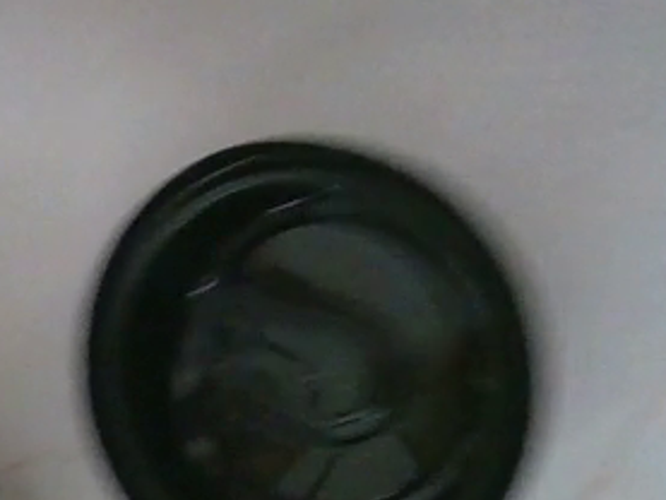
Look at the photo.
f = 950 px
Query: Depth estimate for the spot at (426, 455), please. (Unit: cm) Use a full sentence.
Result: The spot at (426, 455) has a depth from the camera of 19.0 cm.
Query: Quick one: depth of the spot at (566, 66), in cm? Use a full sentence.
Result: The spot at (566, 66) lies at roughly 23.8 cm from the camera.
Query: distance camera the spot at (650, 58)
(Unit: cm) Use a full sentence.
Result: Measured from the camera, the spot at (650, 58) is 23.7 cm away.
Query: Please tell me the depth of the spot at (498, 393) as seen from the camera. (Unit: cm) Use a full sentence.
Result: In this image, the depth of the spot at (498, 393) is roughly 16.7 cm.
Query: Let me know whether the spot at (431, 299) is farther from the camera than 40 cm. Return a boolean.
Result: false
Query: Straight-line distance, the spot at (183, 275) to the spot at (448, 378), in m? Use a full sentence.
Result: Taking depth into account, the spot at (183, 275) and the spot at (448, 378) are 0.056 m apart.
